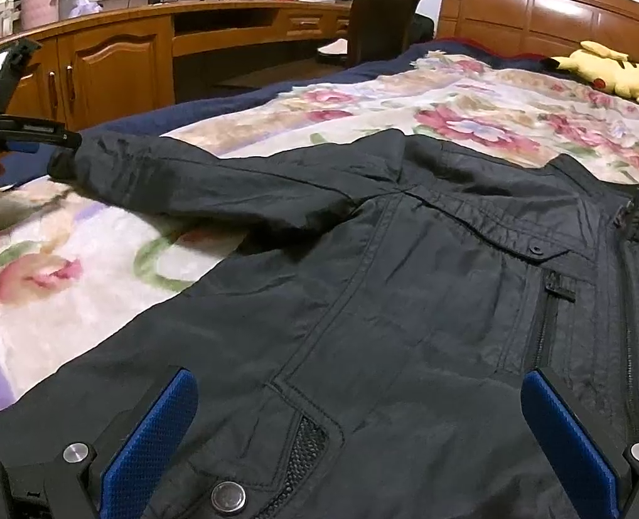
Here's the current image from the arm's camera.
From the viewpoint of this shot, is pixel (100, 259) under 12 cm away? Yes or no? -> No
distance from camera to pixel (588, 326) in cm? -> Maybe 21.6 cm.
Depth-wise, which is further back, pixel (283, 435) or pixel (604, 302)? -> Pixel (604, 302), I'd say.
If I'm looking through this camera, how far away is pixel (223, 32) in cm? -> About 125.8 cm from the camera.
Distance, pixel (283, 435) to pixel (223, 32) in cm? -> That's roughly 146.5 cm.
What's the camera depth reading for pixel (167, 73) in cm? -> Pixel (167, 73) sits about 112.9 cm away.
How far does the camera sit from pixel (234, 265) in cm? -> About 25.8 cm from the camera.
